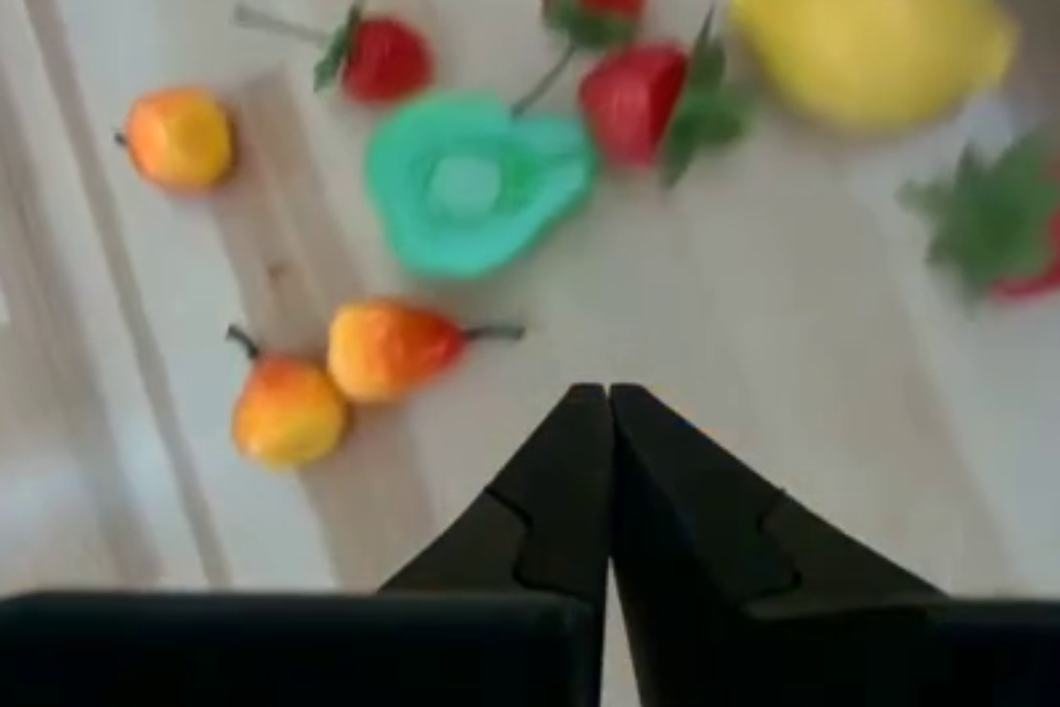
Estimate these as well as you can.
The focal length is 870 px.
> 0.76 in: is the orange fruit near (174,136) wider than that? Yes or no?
Yes.
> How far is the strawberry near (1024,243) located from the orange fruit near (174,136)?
~8.6 in.
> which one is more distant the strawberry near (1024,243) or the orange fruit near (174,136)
The orange fruit.
